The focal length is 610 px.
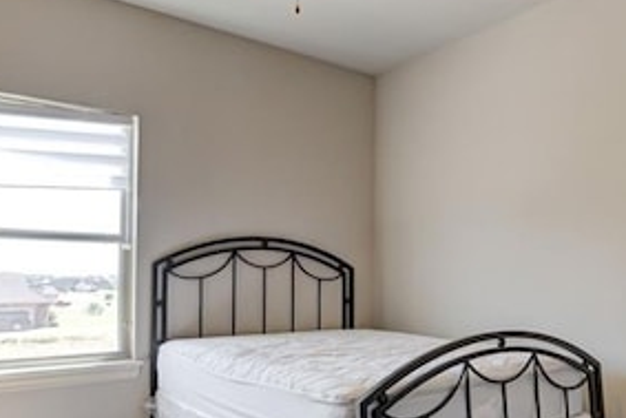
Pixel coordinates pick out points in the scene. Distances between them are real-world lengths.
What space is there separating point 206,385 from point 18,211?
4.67 ft

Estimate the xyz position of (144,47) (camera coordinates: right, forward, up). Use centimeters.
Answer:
(-97, 390, 92)

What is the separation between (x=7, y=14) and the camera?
3.53 m

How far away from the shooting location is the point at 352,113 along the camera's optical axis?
15.4ft

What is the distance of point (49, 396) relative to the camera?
3.34 metres

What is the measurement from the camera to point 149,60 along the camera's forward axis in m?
3.90

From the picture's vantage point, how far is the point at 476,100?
389 cm

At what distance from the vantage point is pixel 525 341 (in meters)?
3.17

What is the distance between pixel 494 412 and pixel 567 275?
121cm

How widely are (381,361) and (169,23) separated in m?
2.54

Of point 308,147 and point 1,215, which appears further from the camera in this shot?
point 308,147

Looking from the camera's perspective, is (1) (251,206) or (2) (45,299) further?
(1) (251,206)

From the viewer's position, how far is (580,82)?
3248 millimetres

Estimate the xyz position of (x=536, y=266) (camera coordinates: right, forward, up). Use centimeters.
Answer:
(129, 336, -34)

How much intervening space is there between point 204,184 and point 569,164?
2194mm

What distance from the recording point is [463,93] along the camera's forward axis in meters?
4.00

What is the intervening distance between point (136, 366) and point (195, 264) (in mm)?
712

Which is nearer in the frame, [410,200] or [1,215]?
[1,215]

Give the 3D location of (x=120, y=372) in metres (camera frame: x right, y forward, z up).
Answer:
(-1.10, 3.54, -0.97)

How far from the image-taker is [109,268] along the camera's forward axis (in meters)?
3.67

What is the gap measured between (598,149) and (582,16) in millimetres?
722
